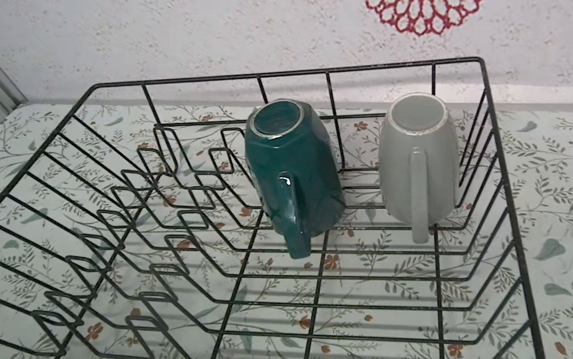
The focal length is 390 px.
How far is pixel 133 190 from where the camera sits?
535 millimetres

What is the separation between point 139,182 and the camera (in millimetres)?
578

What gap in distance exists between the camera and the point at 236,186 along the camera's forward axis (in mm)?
518

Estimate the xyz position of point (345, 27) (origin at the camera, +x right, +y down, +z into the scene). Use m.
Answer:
(0.083, -0.193, 0.519)

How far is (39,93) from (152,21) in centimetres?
30.5

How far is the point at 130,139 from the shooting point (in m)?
0.646

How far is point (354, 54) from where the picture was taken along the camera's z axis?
545 millimetres

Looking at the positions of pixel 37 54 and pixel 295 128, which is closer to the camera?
pixel 295 128

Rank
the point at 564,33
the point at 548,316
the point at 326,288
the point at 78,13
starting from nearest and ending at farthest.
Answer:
the point at 548,316, the point at 326,288, the point at 564,33, the point at 78,13

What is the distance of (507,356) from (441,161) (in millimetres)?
160

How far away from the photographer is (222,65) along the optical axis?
0.632 m

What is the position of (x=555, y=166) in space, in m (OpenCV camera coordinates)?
(0.307, -0.013, 0.388)

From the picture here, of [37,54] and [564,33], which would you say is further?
[37,54]

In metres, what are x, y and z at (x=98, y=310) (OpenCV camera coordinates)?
(-0.183, 0.124, 0.459)

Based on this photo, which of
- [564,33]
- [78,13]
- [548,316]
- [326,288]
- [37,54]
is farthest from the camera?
[37,54]

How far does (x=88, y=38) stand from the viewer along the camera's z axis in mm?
674

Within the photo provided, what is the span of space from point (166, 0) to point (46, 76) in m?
0.302

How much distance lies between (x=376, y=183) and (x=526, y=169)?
17.5 cm

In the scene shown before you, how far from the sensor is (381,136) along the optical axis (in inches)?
13.38

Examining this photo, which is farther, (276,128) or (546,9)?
(546,9)

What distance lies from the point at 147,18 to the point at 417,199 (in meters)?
0.483

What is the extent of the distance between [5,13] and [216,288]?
545 millimetres

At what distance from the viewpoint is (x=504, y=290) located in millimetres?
327
